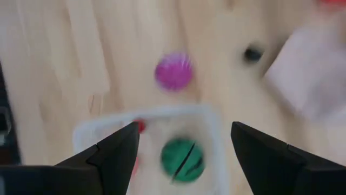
How far is the purple fruit at column 173, row 71 from where the fingertips are in centimeters? Answer in JSON.
Answer:
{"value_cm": 13.4}
How far must the end effector move forward until its tips are level with the green round ball at column 183, row 158 in centimeters? Answer in JSON.
Answer:
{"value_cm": 8.1}
Is the robot's tool lined up with the green round ball at column 183, row 158, allowing 4 cm of error? Answer in JSON.
Answer:
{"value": false}
